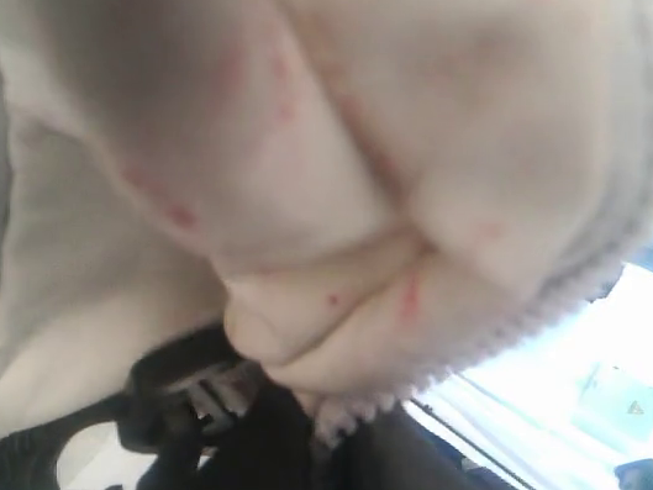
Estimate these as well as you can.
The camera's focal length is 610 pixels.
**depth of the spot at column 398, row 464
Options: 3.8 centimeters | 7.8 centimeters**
7.8 centimeters

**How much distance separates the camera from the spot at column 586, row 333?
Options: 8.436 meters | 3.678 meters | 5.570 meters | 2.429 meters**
3.678 meters

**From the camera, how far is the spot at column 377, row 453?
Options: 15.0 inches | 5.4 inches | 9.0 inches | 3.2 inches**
3.2 inches

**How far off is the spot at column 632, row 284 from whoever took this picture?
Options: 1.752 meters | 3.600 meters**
3.600 meters

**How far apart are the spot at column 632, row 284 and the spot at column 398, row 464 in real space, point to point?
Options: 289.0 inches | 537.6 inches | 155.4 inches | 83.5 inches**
155.4 inches

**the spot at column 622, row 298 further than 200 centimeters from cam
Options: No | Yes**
Yes

